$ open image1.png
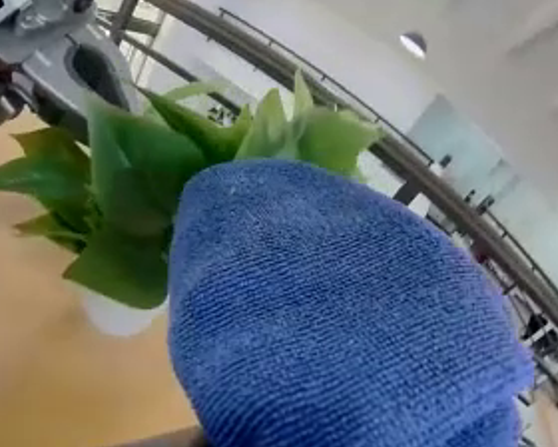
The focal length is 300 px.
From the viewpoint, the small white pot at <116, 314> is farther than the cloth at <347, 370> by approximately 19.7 centimeters.
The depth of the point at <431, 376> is 5.5 centimeters.
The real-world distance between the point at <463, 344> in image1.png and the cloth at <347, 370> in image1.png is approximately 2.8 centimeters.
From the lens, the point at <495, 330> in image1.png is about 5.7 centimeters away.
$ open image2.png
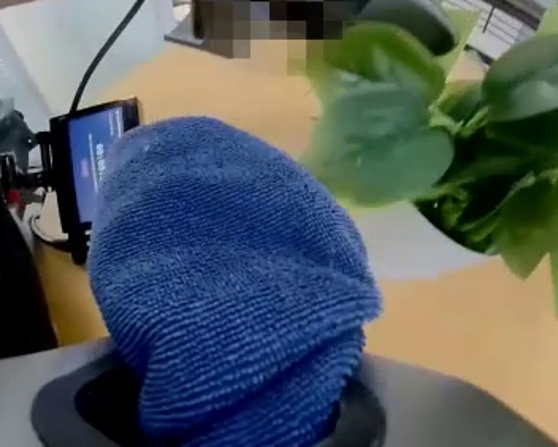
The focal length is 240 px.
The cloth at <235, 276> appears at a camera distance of 6.9 centimeters.
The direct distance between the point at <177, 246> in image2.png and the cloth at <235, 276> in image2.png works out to 2.0 centimeters.
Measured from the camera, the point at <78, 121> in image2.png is 14.9 centimeters away.
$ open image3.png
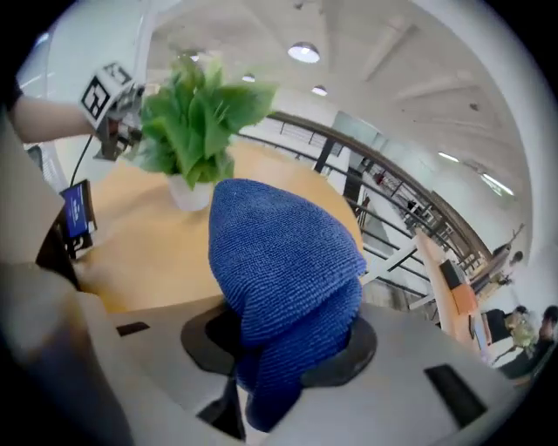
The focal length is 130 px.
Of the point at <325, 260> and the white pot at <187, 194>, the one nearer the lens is the point at <325, 260>.
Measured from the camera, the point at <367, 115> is 339.5 centimeters away.
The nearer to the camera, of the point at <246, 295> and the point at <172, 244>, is the point at <246, 295>.
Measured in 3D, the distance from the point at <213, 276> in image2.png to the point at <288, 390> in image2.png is 4.0 centimeters.
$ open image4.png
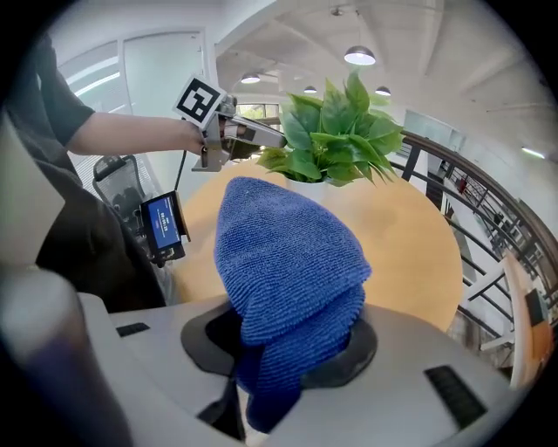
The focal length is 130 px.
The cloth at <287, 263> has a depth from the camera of 7.1 centimeters.
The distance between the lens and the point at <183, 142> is 18.2 centimeters.
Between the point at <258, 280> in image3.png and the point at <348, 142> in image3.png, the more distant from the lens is the point at <348, 142> in image3.png.
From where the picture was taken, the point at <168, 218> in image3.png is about 23.7 centimeters away.
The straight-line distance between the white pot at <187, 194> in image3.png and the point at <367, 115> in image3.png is 597.8 centimeters.
